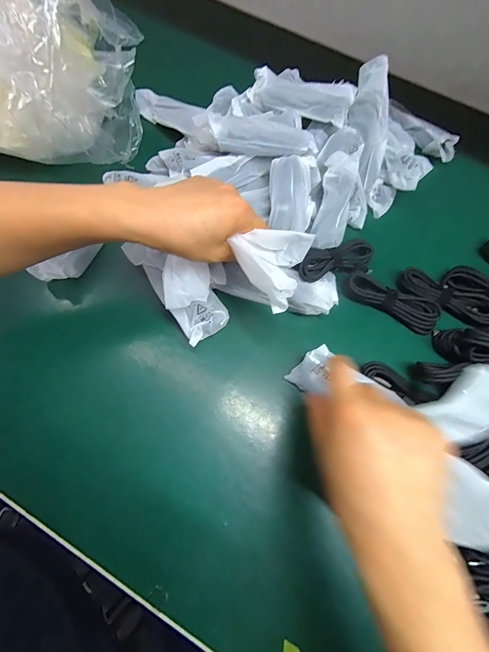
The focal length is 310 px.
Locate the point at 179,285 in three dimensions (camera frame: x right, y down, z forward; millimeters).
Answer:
(-63, -39, 296)

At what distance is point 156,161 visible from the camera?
379 mm

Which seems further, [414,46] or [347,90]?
[414,46]

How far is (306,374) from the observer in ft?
1.012

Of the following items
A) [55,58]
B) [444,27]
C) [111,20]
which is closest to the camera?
[55,58]

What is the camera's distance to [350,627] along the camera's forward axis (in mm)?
254

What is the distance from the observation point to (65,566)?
10.09 inches

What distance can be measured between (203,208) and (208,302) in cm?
9.9

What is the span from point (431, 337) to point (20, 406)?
0.463 meters

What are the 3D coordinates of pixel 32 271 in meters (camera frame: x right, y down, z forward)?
(-0.220, -0.057, 0.319)

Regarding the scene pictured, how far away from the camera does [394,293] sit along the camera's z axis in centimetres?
34.8

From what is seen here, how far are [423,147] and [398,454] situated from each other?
0.473m

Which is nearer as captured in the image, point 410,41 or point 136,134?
point 136,134

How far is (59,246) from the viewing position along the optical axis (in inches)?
9.53

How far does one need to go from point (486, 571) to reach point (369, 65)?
54.1 cm

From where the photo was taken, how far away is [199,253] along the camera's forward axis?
269 millimetres

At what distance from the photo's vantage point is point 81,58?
293 mm

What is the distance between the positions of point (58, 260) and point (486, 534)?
40.6 cm

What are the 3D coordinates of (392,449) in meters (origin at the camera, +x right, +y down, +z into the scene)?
(0.088, 0.073, 0.182)

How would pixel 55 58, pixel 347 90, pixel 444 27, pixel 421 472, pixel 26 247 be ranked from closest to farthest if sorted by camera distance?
pixel 421 472, pixel 26 247, pixel 55 58, pixel 347 90, pixel 444 27

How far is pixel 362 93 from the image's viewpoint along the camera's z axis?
39.0 centimetres

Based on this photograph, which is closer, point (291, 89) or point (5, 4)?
point (5, 4)

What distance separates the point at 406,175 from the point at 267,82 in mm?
217
